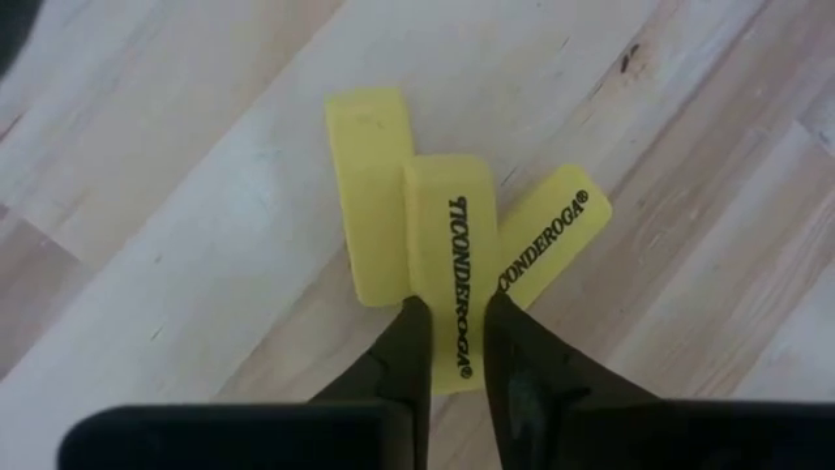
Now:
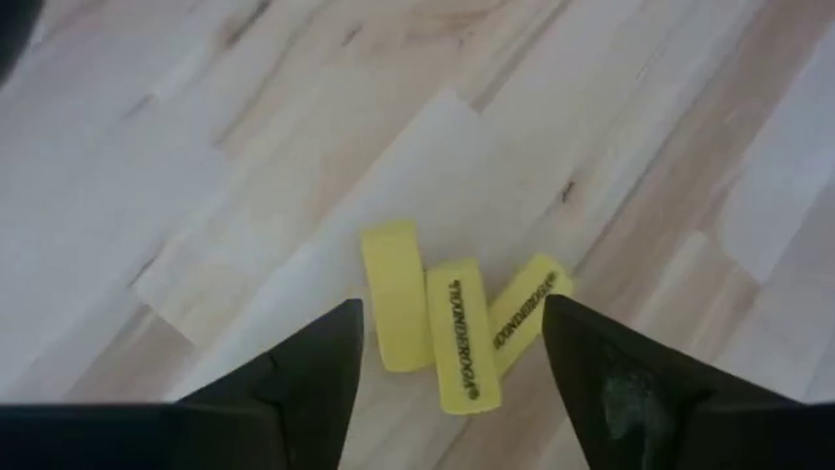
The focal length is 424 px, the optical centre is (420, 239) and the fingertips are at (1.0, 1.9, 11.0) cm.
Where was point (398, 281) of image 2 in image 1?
[378, 170]
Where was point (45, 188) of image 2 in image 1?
out of view
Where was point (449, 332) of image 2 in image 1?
[445, 271]
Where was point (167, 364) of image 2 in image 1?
[43, 289]
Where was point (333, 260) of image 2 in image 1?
[286, 140]
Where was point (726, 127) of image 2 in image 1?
out of view
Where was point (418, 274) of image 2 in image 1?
[407, 160]
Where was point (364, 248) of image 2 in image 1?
[330, 122]
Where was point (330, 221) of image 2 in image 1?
[280, 80]
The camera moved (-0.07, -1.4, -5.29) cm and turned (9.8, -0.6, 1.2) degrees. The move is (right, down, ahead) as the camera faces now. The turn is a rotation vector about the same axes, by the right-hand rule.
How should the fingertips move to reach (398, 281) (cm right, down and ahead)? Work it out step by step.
In image 1: (378, 170)
Lens distortion: small
With the camera's turn undone = (378, 170) rotated by (-9.8, 0.6, -1.2) degrees = (382, 244)
Disparity in y = 244 − 281 = -37 px
Pixels from centre = 244 − 239 = 5 px
Depth = (focal length × move down − pixels from centre × move ahead) / disparity = (424 × (-1.4) − 5 × (-5.29)) / (-37) = (-593.6 − (-26.45)) / (-37) = -567.15 / (-37) = 15.3 cm
Right of the camera = (x − centre x) × depth / focal length = (398 − 420) × 15.3 / 424 = -0.8 cm
Down from the camera = (y − centre y) × depth / focal length = (281 − 239) × 15.3 / 424 = 1.5 cm
Offset = (right, down, depth) − fingertips = (-0.8, 1.5, 15.3) − (1.0, 1.9, 11.0) = (-1.8, -0.4, 4.3) cm
Would the fingertips close on that exact spot? no
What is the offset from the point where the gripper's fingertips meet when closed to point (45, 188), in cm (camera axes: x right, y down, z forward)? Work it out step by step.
In image 1: out of view, so can't triangulate
Depth by eye ≈ 16.1 cm
Right of the camera ≈ -14.5 cm
Down from the camera ≈ -1.9 cm
Offset = (right, down, depth) − fingertips = (-14.5, -1.9, 16.1) − (1.0, 1.9, 11.0) = (-15.5, -3.8, 5.1) cm
Would the fingertips close on that exact spot? no
